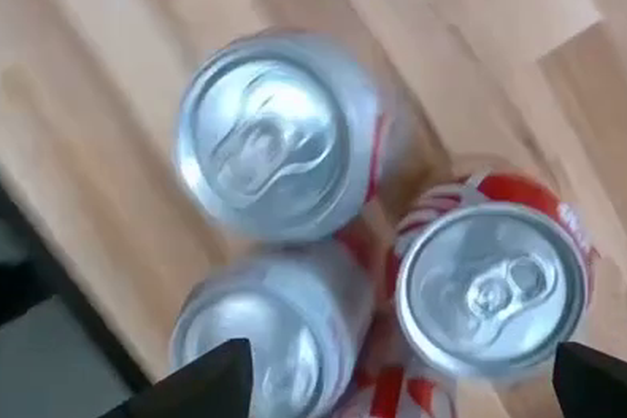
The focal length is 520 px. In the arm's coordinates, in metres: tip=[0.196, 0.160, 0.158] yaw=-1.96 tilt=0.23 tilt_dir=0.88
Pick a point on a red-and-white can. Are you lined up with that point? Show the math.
Red-and-white can: pixel (494, 288)
Where the gripper would land: (437, 285)
Offset right in the picture ~ 0.016 m
Offset up in the picture ~ 0.000 m
Picture right, in the arm's axes = (cos(yaw), sin(yaw)) = (cos(-1.96), sin(-1.96)) = (-0.379, -0.925)
Picture up, in the arm's axes = (-sin(yaw), cos(yaw)) = (0.925, -0.379)
Move = offset right * picture right + offset up * picture up = 0.016 * (-0.379, -0.925) + 0.000 * (0.925, -0.379) = (-0.006, -0.015) m
Target = tip + move = (0.196, 0.160) + (-0.006, -0.015) = (0.190, 0.145) m
Distance to move = sqrt((-0.006)**2 + (-0.015)**2) = 0.016 m
Lined up (within 0.02 m)? 0.016 < 0.02, so yes
